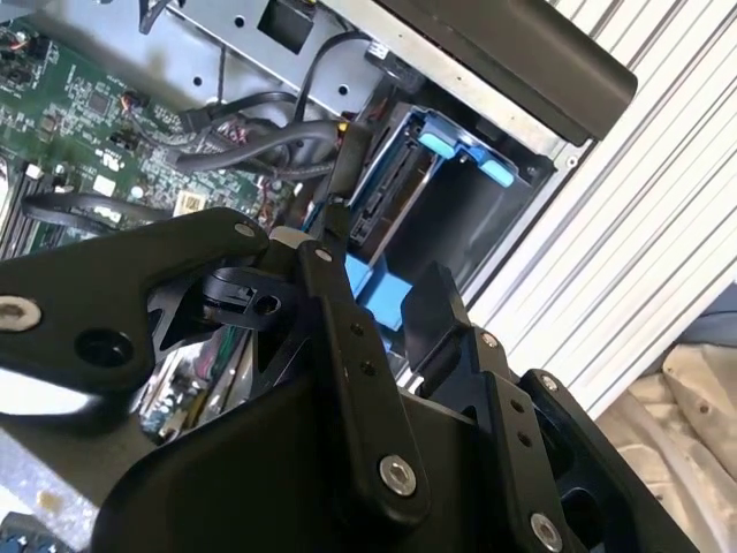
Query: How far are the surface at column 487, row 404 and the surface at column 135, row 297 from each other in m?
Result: About 0.069 m apart.
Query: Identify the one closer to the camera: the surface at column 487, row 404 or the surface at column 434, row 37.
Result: Pretty sure it's the surface at column 487, row 404.
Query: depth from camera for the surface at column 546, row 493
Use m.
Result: Somewhere near 0.076 m.
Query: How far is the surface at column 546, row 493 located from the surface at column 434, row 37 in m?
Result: Just about 0.160 m.
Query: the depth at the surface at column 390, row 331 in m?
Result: The surface at column 390, row 331 sits about 0.238 m away.
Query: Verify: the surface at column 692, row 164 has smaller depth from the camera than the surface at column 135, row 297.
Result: no
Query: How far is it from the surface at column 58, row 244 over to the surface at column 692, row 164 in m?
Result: 0.509 m or so.
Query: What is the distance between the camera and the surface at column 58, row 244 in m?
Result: 0.345 m, roughly.
